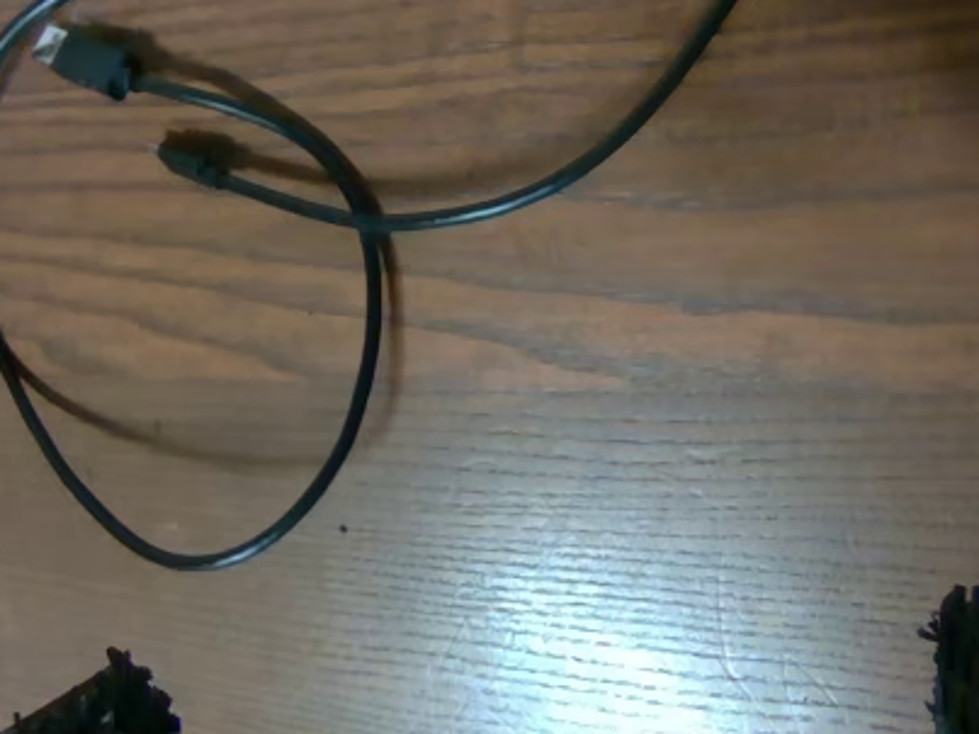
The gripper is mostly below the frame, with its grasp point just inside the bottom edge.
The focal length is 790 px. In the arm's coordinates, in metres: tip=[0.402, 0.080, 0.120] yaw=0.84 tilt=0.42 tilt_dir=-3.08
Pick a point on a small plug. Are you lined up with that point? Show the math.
Small plug: pixel (71, 49)
Where the gripper would land: (665, 488)
Gap right in the picture ≈ -0.179 m
Gap up in the picture ≈ 0.127 m
Picture right, in the arm's axes = (cos(yaw), sin(yaw)) = (cos(0.84), sin(0.84)) = (0.667, 0.745)
Picture up, in the arm's axes = (-sin(yaw), cos(yaw)) = (-0.745, 0.667)
Move = gap right * picture right + gap up * picture up = -0.179 * (0.667, 0.745) + 0.127 * (-0.745, 0.667) = (-0.214, -0.049) m
Target = tip + move = (0.402, 0.080) + (-0.214, -0.049) = (0.188, 0.031) m
Length of the move = sqrt((-0.214)^2 + (-0.049)^2) = 0.220 m
Lined up (within 0.02 m)? 0.220 >= 0.02, so no
